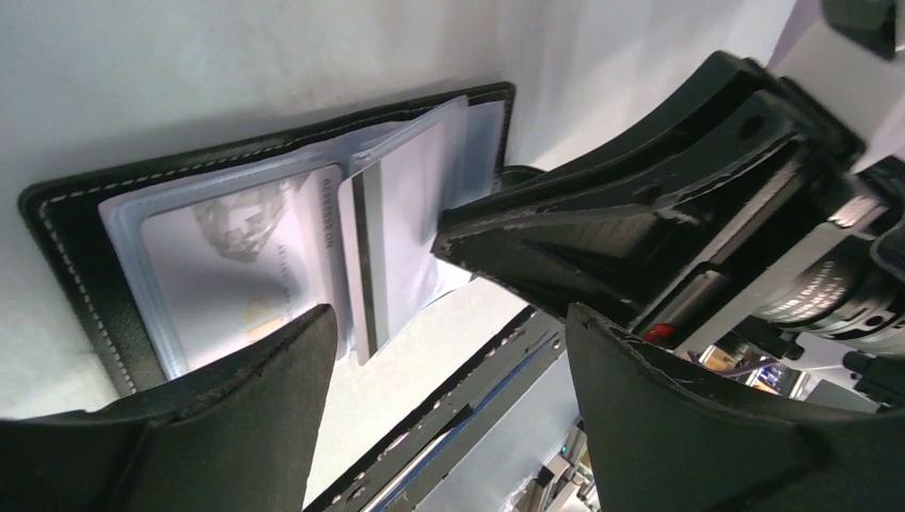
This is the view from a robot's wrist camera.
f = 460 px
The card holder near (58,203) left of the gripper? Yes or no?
Yes
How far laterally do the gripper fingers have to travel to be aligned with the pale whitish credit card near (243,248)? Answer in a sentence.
The off-center distance of the pale whitish credit card near (243,248) from the gripper centerline is 5.7 cm left.
